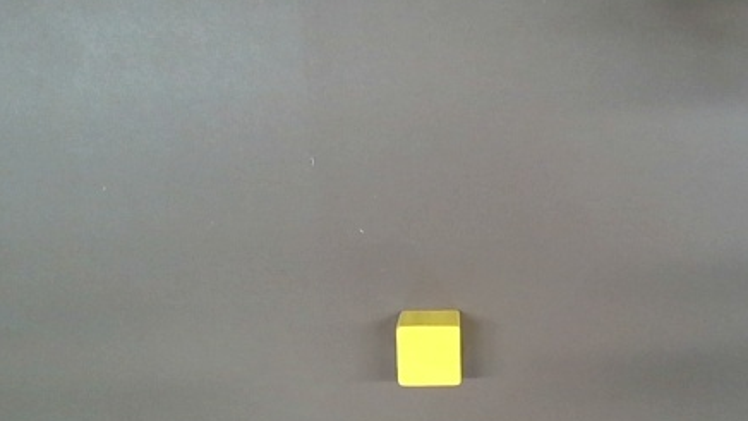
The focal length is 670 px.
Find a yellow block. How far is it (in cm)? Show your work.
Location: (428, 334)
Edge pixels: (428, 312), (430, 386)
Apparent size = sqrt((430 - 428)**2 + (386 - 312)**2) = 74 px
Actual size ~ 5.9 cm
Distance from the camera = focal length * actual size / apparent size = 670 * 5.9 / 74 = 53.4 cm
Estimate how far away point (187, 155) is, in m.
0.535
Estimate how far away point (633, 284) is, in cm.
55.3
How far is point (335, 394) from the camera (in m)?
0.580
